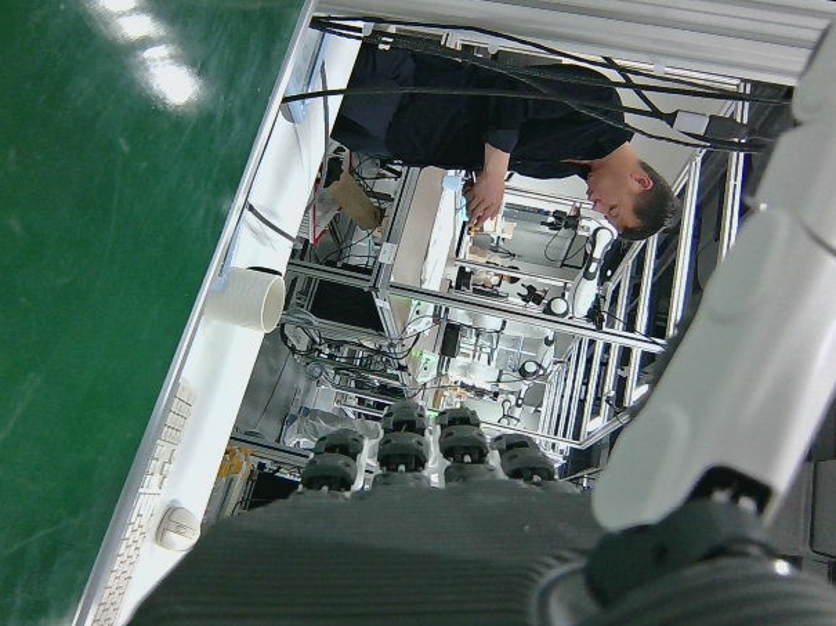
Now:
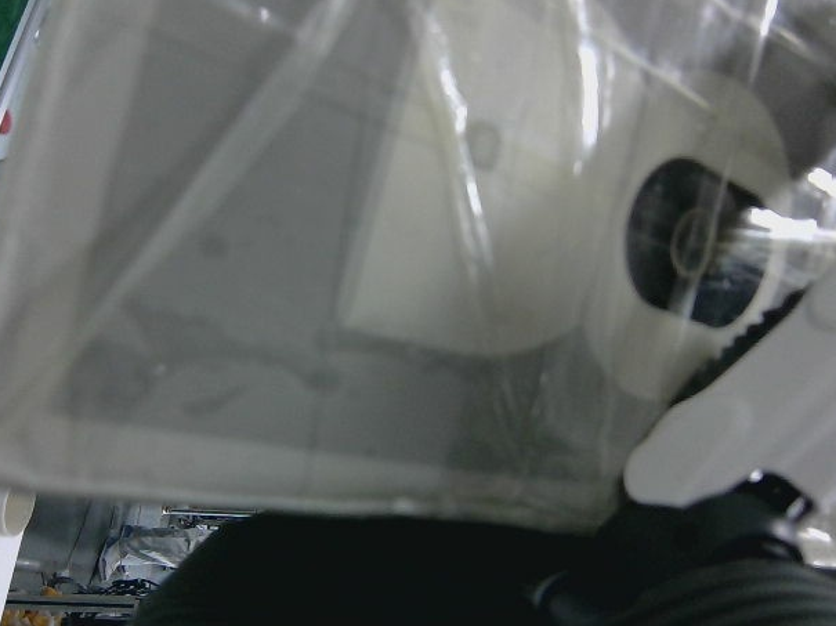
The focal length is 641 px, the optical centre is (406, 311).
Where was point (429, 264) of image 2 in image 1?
out of view
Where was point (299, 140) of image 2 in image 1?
out of view
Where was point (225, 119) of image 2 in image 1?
out of view
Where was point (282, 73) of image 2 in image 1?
out of view
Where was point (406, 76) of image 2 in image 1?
out of view
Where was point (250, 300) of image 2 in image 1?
out of view
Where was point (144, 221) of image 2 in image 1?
out of view
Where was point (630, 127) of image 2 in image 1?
out of view
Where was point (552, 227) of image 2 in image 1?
out of view
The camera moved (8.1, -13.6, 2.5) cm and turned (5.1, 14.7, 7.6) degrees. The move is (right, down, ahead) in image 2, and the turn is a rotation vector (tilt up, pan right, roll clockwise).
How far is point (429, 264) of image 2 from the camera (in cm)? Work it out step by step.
Same point in image 1: out of view, so can't triangulate
Depth ≈ 18.8 cm
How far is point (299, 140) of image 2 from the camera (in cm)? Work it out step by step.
Same point in image 1: out of view, so can't triangulate
Depth ≈ 17.4 cm
